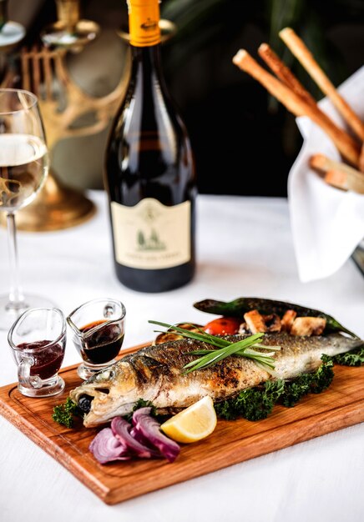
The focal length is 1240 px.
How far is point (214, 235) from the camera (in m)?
1.319
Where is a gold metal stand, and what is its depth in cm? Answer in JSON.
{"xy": [55, 208], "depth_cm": 132.9}
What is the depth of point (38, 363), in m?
0.977
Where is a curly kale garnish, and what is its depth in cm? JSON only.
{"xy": [275, 394], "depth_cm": 96.9}
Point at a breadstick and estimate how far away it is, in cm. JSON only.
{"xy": [298, 106], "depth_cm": 116.0}
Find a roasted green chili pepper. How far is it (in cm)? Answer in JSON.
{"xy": [265, 310], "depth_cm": 106.8}
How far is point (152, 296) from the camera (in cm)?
118.4
